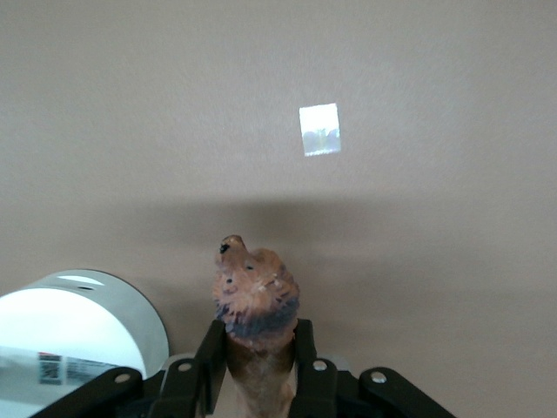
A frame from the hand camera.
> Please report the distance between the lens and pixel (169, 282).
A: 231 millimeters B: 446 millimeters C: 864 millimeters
A: 231 millimeters
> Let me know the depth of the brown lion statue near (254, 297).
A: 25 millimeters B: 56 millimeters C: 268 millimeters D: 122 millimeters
D: 122 millimeters
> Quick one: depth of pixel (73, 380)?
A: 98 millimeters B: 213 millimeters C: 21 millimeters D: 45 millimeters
B: 213 millimeters
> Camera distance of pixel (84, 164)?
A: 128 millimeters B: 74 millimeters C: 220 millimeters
C: 220 millimeters
